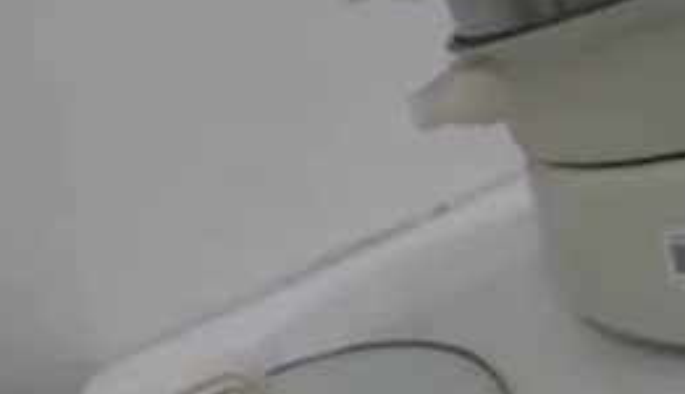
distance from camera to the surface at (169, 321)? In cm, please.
Close to 76.1 cm.
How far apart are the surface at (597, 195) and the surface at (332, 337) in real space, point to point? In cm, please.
Around 26.7 cm, point to point.
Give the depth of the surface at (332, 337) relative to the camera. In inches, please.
The surface at (332, 337) sits about 22.6 in away.
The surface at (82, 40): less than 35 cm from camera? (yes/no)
no
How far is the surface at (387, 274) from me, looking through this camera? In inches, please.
Maybe 25.6 in.
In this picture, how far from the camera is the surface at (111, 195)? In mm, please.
Somewhere near 736 mm.
